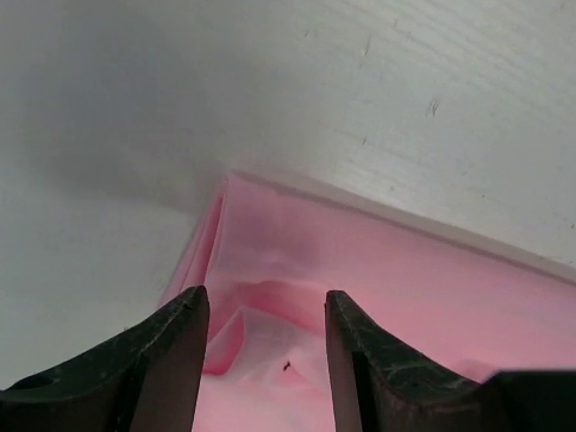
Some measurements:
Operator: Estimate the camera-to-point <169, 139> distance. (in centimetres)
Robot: 16.5
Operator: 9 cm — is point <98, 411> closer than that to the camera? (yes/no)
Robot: Yes.
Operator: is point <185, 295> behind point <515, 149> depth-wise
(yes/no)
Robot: No.
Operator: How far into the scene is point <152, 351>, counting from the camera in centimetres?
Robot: 9.2
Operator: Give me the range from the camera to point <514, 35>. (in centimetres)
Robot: 15.7
